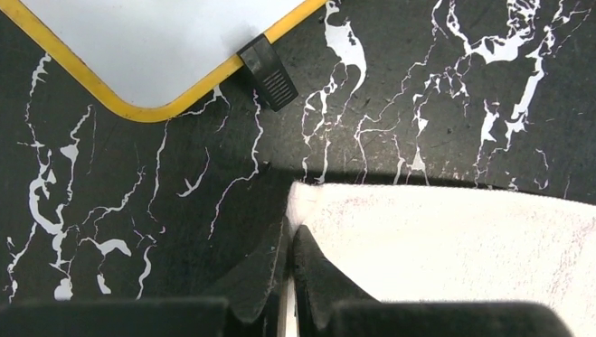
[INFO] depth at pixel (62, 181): 185 mm
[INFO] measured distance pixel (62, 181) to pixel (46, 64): 54 mm
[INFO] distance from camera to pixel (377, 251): 200 mm
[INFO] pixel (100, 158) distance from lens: 186 mm
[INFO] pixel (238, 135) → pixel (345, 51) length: 67 mm
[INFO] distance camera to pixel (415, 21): 195 mm
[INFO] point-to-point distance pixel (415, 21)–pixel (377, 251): 117 mm
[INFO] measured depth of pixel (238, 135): 192 mm
